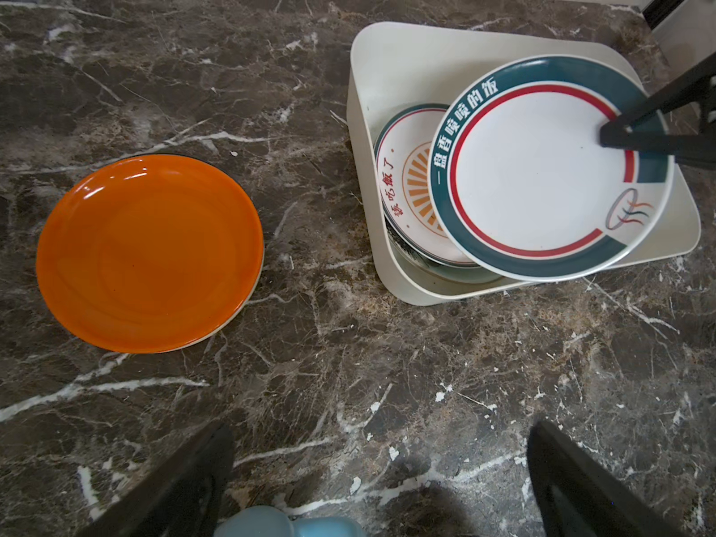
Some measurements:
Query: Is the distance from the camera to the spot at x=697, y=19 smaller than the distance from the camera to the spot at x=286, y=326? Return a boolean.
Result: false
Query: Could you estimate how far the sunburst plate at pixel x=407, y=186 is from the camera?
Result: Approximately 12.1 inches.
Query: closer to camera: the spot at x=698, y=474 or the spot at x=551, y=190?
Result: I'd say the spot at x=551, y=190.
Query: Measure the spot at x=286, y=326 to the sunburst plate at pixel x=407, y=186, straight line.
Result: Straight line: 6.9 inches.
Query: What's the range from the camera to the spot at x=245, y=330?
Result: Its depth is about 10.6 inches.
